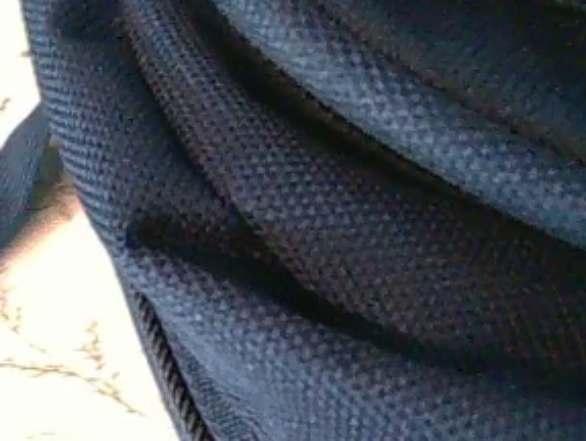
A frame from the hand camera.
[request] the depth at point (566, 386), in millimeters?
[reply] 79 millimeters
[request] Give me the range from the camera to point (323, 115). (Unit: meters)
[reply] 0.088 meters
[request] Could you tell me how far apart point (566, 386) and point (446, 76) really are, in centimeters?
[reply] 3.3 centimeters
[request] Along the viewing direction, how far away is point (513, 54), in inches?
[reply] 3.3 inches
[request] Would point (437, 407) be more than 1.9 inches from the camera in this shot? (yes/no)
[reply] Yes
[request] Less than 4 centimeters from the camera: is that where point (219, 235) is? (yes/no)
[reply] No
